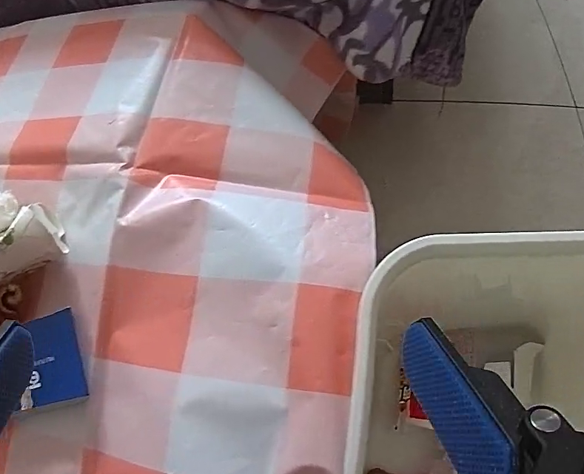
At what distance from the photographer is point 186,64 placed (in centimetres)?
31.6

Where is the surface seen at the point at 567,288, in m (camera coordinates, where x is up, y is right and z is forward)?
(-0.040, 0.196, 0.279)

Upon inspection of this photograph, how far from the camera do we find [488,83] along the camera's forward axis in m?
0.570

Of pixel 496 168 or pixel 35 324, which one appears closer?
pixel 35 324

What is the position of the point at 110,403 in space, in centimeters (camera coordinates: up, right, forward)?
(-9.6, -9.9, 23.2)

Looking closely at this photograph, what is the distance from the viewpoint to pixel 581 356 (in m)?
0.344

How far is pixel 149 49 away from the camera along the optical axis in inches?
12.77

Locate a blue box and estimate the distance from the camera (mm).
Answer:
(55, 372), 227 mm

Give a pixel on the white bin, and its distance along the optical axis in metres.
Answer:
[525,250], 0.233 metres

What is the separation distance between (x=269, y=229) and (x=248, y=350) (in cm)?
6.9

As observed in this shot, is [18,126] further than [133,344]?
Yes

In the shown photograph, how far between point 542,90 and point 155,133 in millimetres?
539

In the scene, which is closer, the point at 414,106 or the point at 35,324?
the point at 35,324

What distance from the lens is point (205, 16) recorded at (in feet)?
1.141

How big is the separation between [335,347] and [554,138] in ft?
1.580

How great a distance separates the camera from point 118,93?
30.6 centimetres

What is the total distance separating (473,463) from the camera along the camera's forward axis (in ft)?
0.259

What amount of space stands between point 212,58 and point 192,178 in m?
0.105

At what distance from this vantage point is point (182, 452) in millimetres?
217
